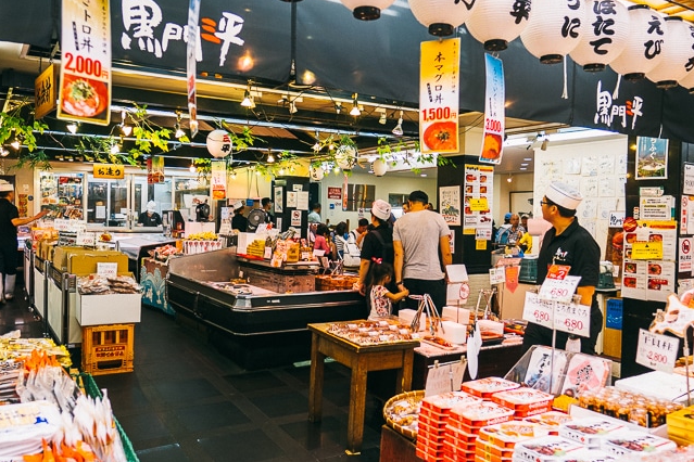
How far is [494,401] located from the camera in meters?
2.51

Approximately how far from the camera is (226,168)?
13.4 m

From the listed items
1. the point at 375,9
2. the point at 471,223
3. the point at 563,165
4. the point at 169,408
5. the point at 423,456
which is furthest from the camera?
the point at 563,165

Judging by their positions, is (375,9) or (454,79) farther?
(454,79)

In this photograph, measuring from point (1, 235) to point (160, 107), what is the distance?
12.1ft

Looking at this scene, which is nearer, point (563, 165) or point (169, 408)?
point (169, 408)

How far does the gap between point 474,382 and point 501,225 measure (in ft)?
67.1

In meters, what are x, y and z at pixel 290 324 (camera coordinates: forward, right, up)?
(6.21, -0.66, -1.10)

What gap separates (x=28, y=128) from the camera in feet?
27.8

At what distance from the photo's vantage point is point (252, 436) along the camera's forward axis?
431 cm

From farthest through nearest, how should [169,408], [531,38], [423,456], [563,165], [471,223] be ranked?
[563,165], [471,223], [169,408], [531,38], [423,456]

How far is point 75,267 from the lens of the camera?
250 inches

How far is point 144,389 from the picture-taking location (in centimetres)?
537

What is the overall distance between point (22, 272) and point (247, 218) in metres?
5.41

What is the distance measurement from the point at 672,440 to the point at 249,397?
155 inches

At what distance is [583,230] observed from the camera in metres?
3.90

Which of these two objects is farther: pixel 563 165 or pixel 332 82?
pixel 563 165

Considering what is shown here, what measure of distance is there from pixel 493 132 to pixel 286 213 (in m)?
11.0

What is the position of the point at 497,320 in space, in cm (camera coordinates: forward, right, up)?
(519, 147, -87)

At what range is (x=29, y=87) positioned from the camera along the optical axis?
7.54m

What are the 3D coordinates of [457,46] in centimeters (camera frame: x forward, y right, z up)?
(388, 80, 133)

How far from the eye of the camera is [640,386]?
270 centimetres

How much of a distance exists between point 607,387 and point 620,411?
1.27 ft
